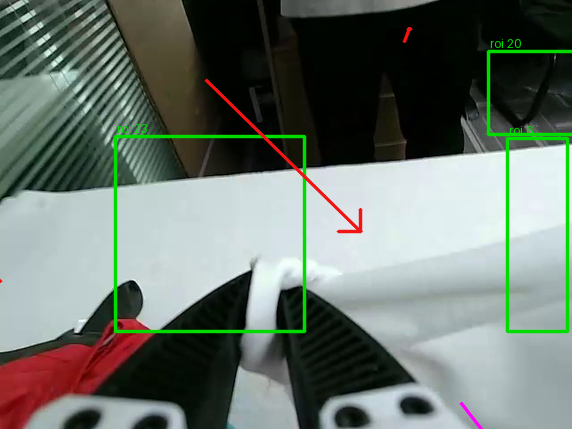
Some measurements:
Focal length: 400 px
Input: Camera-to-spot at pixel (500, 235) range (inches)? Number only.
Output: 16.6
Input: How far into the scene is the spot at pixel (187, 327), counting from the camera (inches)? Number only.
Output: 4.0
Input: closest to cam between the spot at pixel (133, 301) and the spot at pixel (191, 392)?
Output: spot at pixel (191, 392)
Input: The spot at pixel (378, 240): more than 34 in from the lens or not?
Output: no
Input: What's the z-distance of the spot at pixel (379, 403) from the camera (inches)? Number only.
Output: 2.9
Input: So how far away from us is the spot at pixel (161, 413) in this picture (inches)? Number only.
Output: 2.8
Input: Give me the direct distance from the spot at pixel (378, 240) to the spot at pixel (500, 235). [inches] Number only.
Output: 4.9
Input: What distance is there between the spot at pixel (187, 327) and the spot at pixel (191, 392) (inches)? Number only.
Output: 0.9
